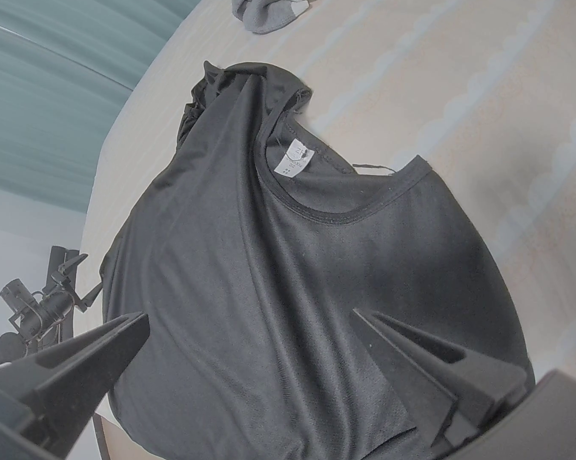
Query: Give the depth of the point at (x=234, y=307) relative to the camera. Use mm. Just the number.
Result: 189
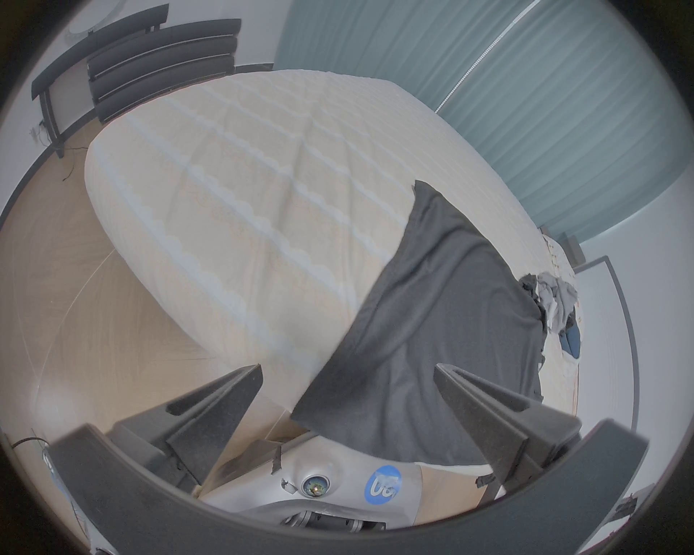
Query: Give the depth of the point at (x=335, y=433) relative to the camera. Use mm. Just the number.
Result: 144
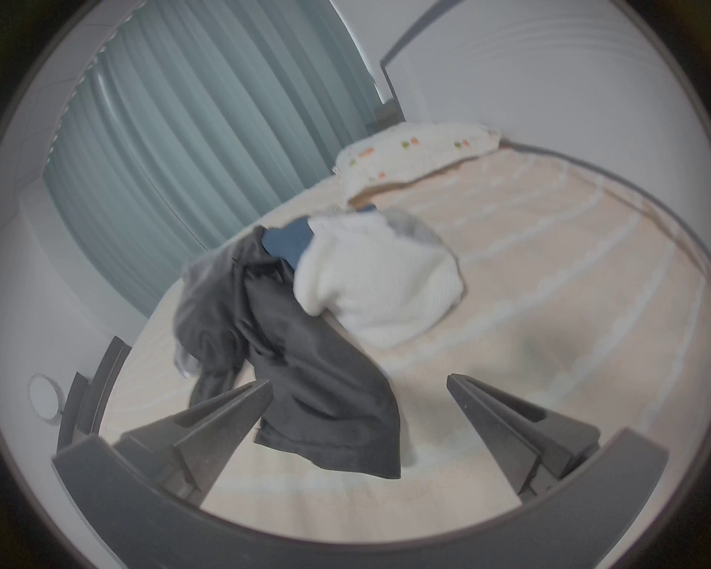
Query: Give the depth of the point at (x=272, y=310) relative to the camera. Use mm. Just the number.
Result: 197
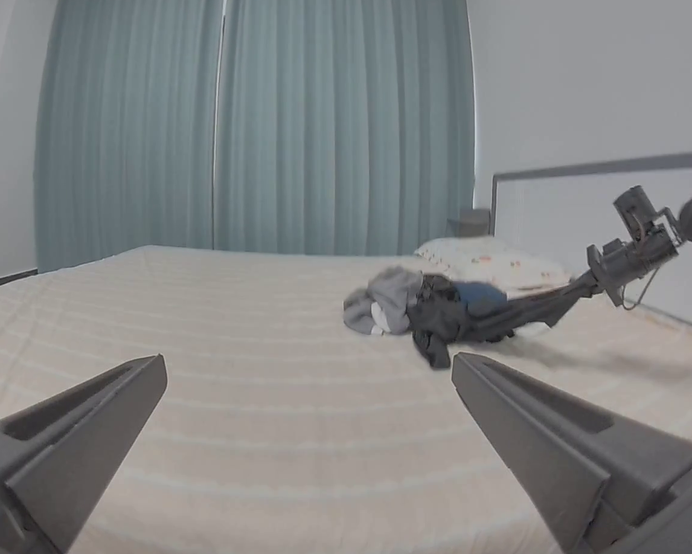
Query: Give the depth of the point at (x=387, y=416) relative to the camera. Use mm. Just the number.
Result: 472
